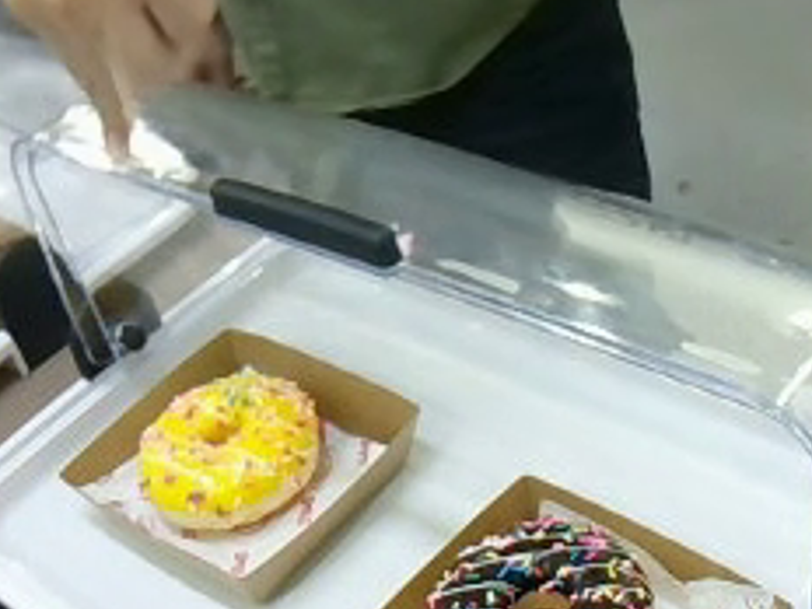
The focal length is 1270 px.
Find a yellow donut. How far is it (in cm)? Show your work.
Location: (229, 453)
Edges: (142, 482), (318, 424)
Apparent span = √((318 - 142)² + (482 - 424)²) = 185 px
Physical span ≈ 9.2 cm
Distance = focal length × physical span / apparent span = 1270 × 9.2 / 185 = 63.2 cm
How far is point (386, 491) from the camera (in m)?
0.620
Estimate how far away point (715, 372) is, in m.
0.384
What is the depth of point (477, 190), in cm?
47.1
